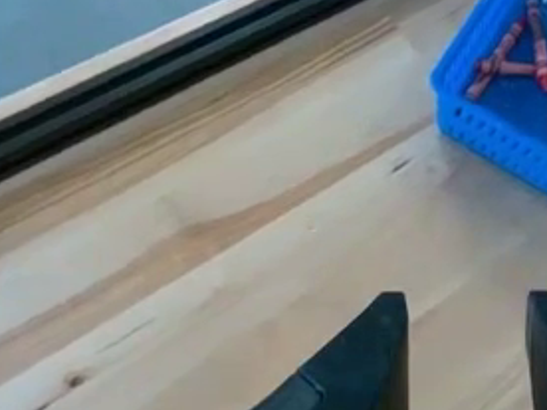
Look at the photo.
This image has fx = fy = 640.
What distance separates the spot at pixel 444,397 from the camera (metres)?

It's 0.31 metres away.

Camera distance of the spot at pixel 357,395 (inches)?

Depth: 3 inches.

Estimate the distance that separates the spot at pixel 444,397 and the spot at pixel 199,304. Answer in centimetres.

13 centimetres or so.

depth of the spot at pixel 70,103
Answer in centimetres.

It's roughly 37 centimetres from the lens.

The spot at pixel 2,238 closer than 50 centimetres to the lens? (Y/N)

Y

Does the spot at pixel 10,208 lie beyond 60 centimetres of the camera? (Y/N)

N

